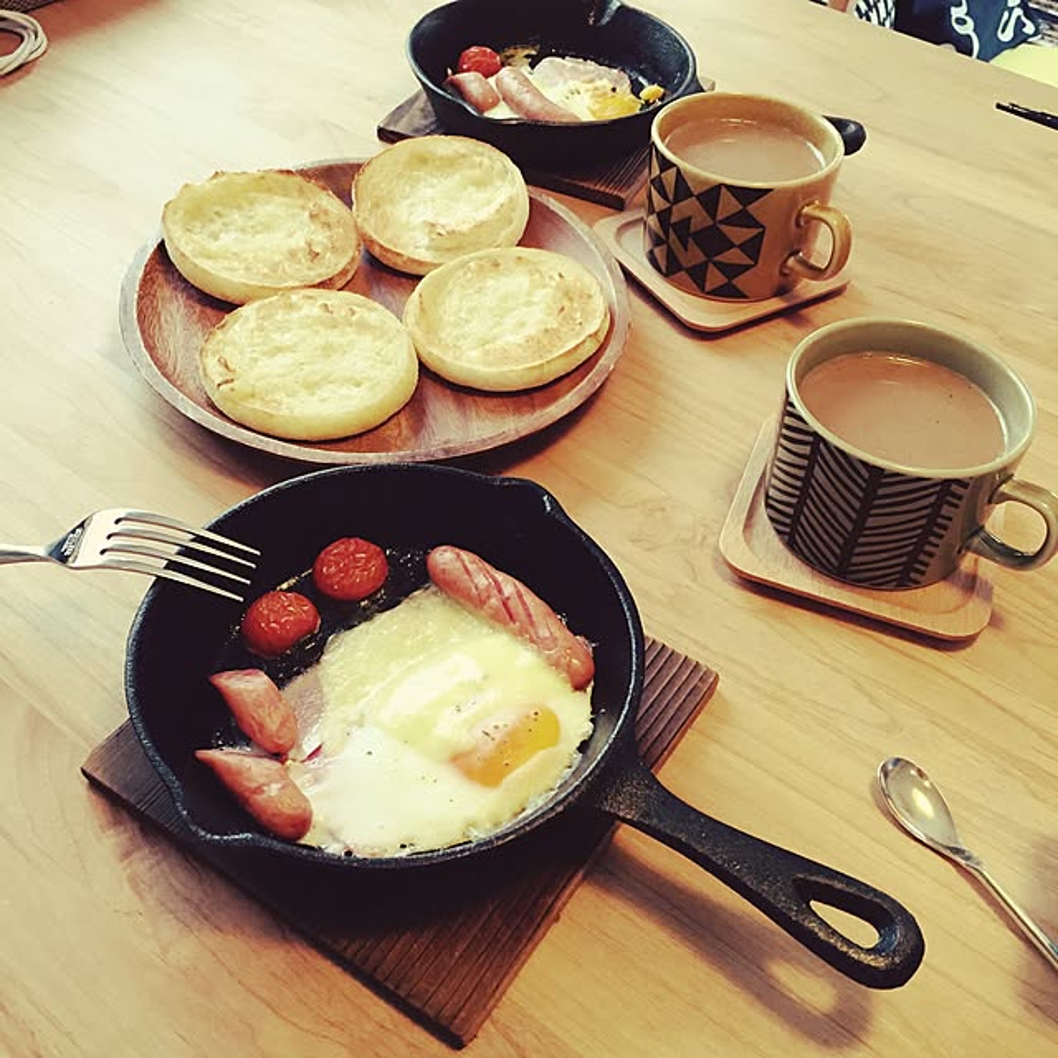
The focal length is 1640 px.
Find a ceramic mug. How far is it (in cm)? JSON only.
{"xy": [901, 455], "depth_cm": 58.5}
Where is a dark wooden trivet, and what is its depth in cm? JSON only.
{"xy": [428, 908], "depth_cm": 51.5}
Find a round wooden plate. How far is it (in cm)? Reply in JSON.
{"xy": [433, 404], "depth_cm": 67.8}
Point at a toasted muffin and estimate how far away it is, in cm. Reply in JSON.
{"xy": [309, 364], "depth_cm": 67.0}
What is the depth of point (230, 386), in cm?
65.1
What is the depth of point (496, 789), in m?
0.52
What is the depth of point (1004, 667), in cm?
59.8
